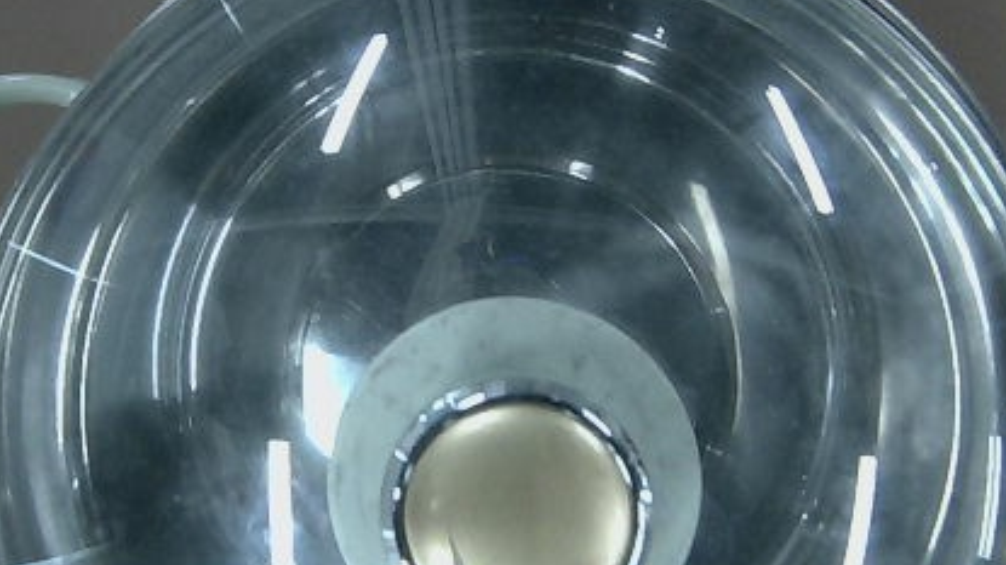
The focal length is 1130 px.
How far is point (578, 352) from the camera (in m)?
0.201
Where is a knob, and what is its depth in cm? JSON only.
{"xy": [515, 510], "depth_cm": 18.4}
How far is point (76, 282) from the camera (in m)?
0.253
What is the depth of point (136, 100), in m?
0.245
